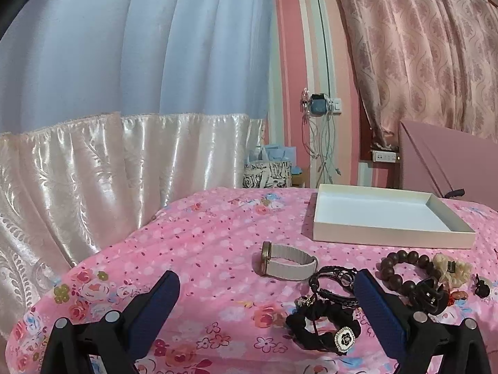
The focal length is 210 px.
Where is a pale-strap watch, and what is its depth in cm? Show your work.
Position in the image: (286, 265)
Edges: (260, 257), (316, 269)
Size in pixels = √((316 - 260)² + (269 - 257)²) = 57 px
Actual size ≈ 7.1 cm
Distance = focal length · actual size / size in pixels = 210 · 7.1 / 57 = 26.2 cm
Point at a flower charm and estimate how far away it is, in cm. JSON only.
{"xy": [344, 340], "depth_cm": 15.3}
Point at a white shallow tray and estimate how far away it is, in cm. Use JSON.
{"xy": [393, 233], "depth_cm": 29.0}
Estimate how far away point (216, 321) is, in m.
0.192
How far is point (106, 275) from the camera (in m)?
0.217
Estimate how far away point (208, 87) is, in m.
0.568
